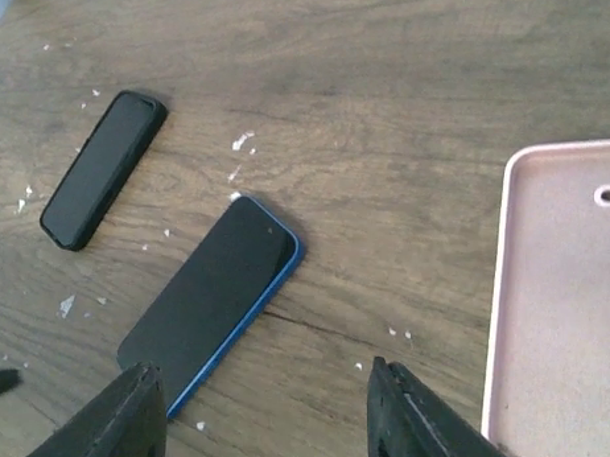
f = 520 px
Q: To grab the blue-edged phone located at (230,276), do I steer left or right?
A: Left.
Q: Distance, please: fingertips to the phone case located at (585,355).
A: 18.1 cm.
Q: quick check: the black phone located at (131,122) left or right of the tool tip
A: Left.
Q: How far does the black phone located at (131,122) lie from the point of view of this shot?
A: 45.9 cm.
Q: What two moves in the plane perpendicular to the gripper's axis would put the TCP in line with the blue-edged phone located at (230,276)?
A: 2.2 cm to the left, 10.7 cm down.
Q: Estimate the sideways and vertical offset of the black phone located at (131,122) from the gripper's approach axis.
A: 12.0 cm to the left, 5.4 cm down.
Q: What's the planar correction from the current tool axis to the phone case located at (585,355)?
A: 13.4 cm to the right, 7.5 cm down.
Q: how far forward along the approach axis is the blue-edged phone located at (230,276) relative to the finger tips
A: 20.6 cm.
